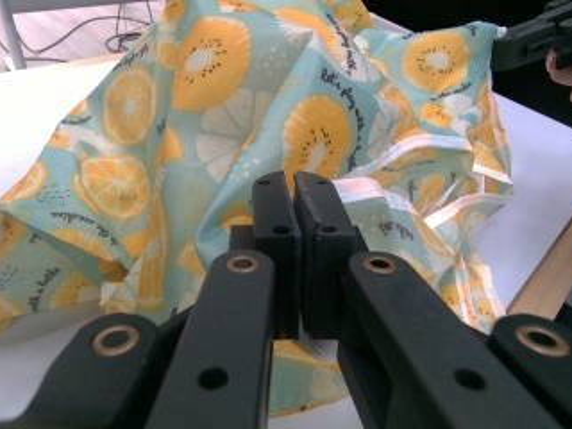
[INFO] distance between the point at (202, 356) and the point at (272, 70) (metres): 0.117
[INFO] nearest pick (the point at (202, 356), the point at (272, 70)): point at (202, 356)
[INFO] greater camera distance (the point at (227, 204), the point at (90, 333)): point at (227, 204)
